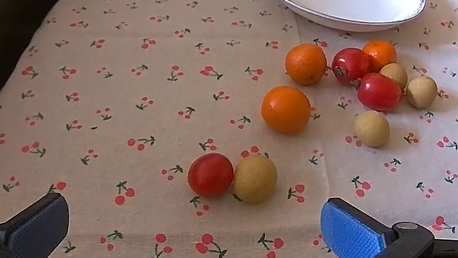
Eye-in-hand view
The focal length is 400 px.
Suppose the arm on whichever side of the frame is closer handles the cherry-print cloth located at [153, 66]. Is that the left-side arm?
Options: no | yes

yes

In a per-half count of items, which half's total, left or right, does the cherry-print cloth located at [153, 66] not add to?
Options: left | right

right

